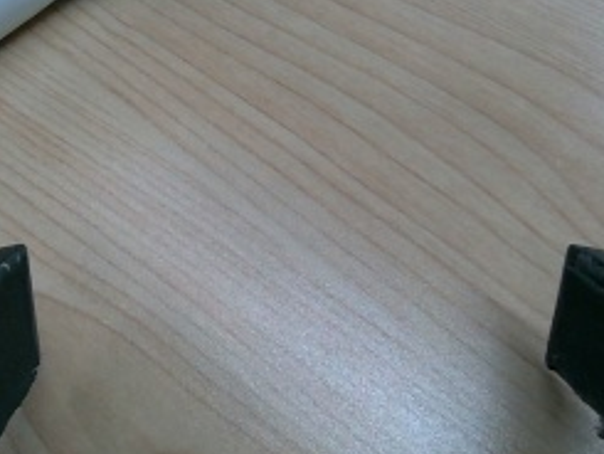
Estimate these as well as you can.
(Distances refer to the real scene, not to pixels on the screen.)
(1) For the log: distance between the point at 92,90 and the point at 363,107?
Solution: Approx. 72 millimeters.
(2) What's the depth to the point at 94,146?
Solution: Approx. 130 millimeters.
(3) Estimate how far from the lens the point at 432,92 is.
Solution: Approx. 141 millimeters.
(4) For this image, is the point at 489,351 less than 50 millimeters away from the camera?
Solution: No.
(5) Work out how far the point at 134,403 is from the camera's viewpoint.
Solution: Approx. 100 millimeters.
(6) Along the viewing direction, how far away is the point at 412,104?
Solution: Approx. 139 millimeters.
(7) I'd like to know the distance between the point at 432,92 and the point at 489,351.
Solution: Approx. 67 millimeters.
